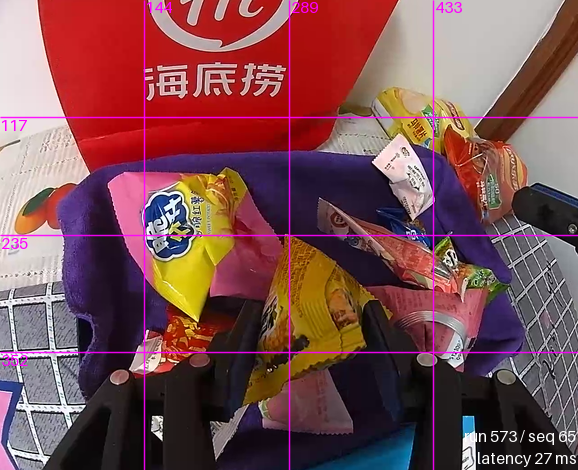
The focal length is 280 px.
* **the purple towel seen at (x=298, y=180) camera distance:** 0.22 meters
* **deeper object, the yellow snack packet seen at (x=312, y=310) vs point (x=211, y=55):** Point (x=211, y=55)
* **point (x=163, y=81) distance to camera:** 0.15 meters
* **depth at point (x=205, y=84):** 0.16 meters
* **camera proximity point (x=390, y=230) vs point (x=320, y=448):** Point (x=320, y=448)
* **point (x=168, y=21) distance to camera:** 0.11 meters
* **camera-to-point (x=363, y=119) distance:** 0.33 meters
